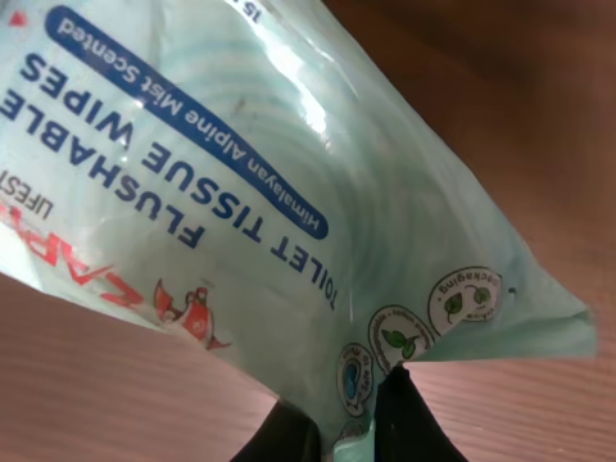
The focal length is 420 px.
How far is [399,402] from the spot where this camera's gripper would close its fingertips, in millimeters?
28

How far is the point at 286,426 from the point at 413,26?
0.418 ft

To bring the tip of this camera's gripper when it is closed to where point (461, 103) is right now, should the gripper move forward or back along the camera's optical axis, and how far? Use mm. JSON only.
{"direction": "forward", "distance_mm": 42}

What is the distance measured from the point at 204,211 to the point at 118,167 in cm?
1.9

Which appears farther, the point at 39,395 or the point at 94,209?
the point at 39,395

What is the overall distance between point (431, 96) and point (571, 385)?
0.119 metres

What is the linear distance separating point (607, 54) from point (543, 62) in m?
0.021

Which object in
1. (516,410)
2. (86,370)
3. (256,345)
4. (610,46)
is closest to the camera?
(256,345)

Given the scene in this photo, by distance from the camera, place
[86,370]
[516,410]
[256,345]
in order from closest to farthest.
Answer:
1. [256,345]
2. [516,410]
3. [86,370]

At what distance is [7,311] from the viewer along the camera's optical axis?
0.174m

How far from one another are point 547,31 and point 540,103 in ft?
0.075

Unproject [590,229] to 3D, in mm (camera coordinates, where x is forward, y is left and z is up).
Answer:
(138, -99, 1)

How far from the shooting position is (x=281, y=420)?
0.216 ft

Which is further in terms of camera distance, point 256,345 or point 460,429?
point 460,429

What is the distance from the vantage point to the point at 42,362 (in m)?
0.176

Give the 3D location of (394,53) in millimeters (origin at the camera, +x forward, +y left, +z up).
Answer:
(138, -29, 60)

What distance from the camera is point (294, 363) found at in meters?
0.079

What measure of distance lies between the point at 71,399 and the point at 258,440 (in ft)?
0.498

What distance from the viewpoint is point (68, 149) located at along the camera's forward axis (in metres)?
0.086

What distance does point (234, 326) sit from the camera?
8.2 cm

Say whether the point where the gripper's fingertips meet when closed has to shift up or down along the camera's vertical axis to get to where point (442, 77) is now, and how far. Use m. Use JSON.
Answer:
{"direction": "up", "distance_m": 0.086}

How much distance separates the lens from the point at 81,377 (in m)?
0.175

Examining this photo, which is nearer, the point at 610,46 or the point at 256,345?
the point at 256,345

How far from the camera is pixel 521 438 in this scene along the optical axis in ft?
0.505

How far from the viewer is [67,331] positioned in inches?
6.79

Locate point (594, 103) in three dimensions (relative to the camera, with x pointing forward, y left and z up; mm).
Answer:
(131, -96, 43)

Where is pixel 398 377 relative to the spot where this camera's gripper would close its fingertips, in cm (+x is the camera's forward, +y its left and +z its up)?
(-1.6, -1.1, 0.6)
